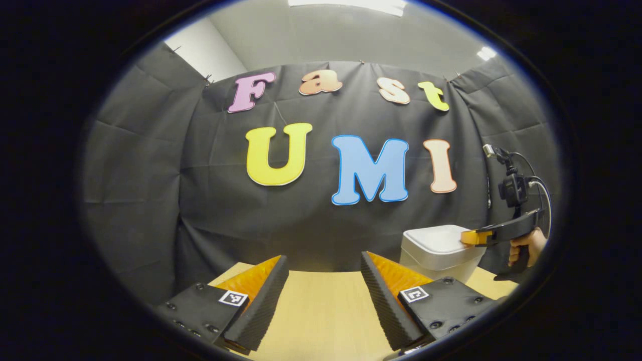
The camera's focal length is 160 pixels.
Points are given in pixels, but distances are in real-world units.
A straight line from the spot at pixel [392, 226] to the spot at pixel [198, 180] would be 0.72 meters long.
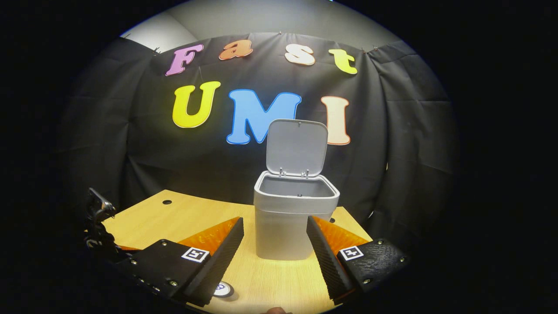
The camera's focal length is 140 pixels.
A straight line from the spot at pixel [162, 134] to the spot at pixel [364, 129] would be 1.15 meters long.
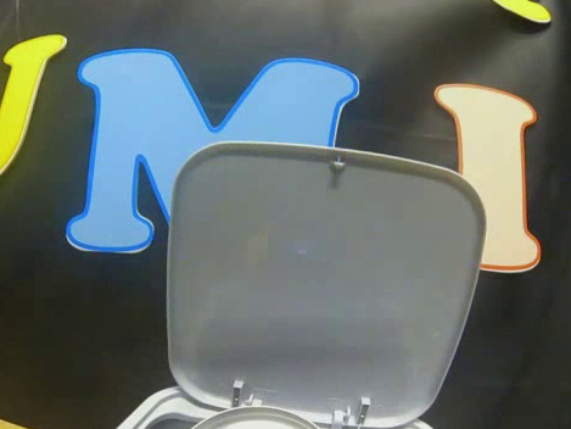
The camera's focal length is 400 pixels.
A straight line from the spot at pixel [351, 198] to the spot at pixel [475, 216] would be 0.08 meters long.
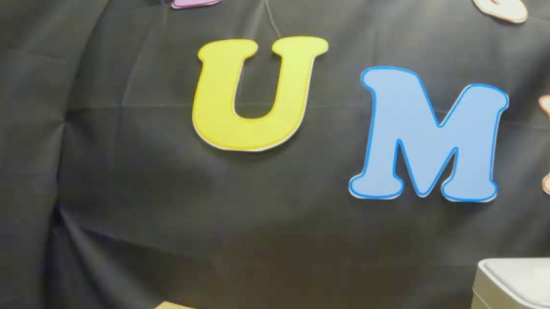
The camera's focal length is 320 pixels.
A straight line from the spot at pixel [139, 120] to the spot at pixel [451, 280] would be 0.97 meters long.
